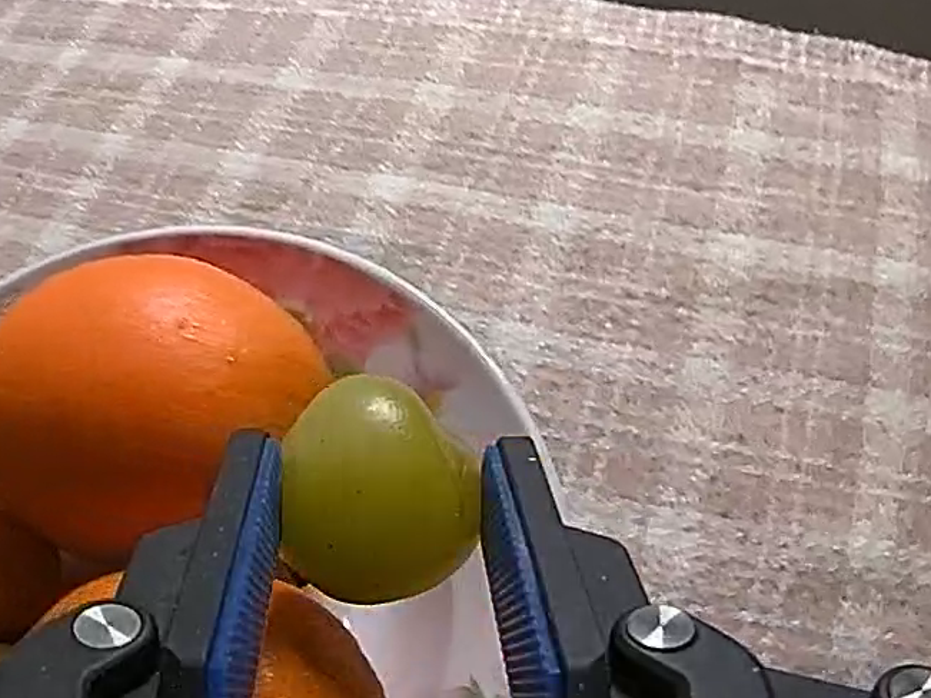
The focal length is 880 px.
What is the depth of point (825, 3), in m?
0.532
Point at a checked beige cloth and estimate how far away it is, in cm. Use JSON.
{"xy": [795, 222], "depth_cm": 21.7}
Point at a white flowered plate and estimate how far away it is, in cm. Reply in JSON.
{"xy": [452, 365], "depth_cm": 17.8}
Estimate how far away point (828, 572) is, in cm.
16.2
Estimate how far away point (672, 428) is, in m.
0.192
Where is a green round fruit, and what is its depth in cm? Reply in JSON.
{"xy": [376, 511], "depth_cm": 11.4}
